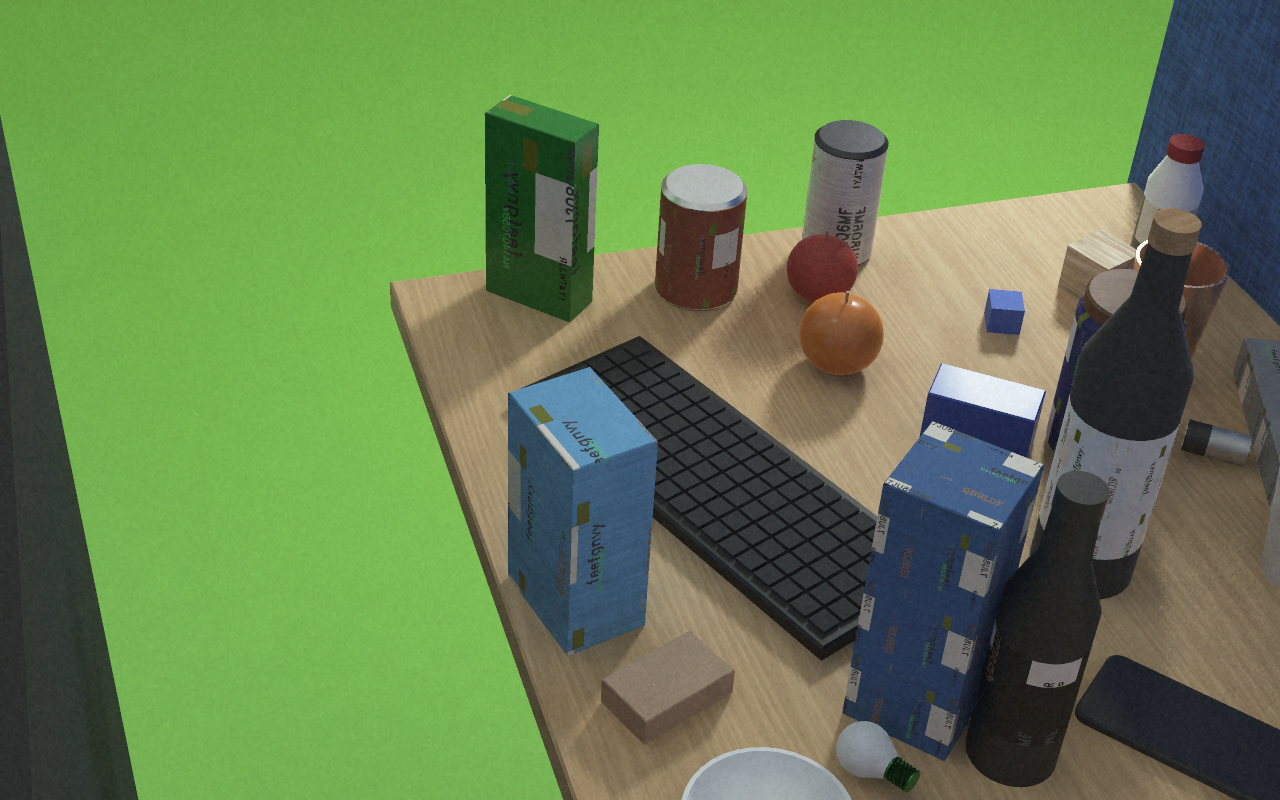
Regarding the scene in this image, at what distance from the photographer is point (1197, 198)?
1.532 metres

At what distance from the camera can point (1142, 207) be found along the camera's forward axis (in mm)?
1558

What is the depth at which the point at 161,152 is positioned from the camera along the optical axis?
3302 mm

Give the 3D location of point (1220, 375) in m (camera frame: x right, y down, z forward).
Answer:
(0.498, -0.021, 1.487)

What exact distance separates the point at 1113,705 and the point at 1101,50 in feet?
9.613

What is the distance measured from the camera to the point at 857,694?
1.145 metres

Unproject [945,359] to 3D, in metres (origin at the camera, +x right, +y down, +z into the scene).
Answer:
(0.262, -0.035, 1.485)

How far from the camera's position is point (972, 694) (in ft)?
3.722

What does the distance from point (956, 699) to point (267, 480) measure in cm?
166.3

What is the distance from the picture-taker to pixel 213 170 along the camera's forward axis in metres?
3.260

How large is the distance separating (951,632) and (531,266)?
0.567 meters

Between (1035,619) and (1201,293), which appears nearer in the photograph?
(1035,619)

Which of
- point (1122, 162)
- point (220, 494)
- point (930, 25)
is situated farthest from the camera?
point (930, 25)

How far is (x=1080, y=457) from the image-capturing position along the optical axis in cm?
119.7

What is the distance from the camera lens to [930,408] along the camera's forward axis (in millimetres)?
1367

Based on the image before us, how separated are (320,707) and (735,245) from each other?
3.408 feet

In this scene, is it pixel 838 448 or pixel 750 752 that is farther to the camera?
pixel 838 448
